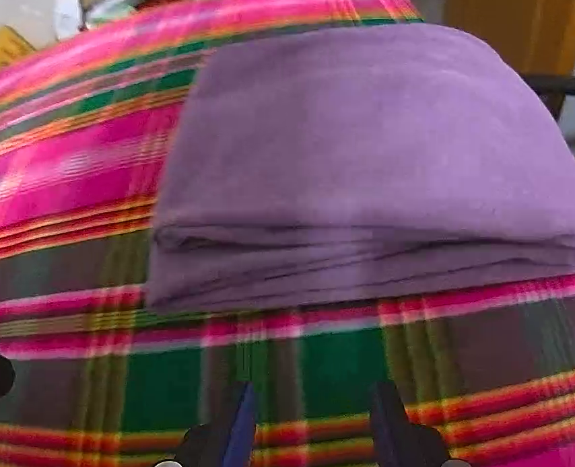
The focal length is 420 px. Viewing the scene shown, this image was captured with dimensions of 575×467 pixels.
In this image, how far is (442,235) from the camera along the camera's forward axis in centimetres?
16.5

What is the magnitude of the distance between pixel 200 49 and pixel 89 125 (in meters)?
0.14

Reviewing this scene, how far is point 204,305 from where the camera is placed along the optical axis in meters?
0.18

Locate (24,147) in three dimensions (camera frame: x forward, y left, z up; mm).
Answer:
(328, 247, 88)

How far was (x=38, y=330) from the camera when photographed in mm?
195

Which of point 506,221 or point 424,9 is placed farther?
point 424,9

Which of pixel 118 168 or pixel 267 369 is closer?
pixel 267 369

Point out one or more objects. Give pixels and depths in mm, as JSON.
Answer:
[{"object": "folded purple cloth", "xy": [373, 171], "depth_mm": 180}]

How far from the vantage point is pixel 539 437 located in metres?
0.13

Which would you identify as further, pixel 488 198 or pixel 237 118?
pixel 237 118

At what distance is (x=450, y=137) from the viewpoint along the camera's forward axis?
0.19m

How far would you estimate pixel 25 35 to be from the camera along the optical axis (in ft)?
4.01

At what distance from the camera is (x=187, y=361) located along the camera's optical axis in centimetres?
17.3

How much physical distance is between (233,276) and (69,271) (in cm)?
11.1

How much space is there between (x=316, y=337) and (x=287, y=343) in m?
0.01

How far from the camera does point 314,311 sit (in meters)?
0.18

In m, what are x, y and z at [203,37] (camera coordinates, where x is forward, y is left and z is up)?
(0.412, 0.094, 0.215)

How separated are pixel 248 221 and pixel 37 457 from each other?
15.0 cm
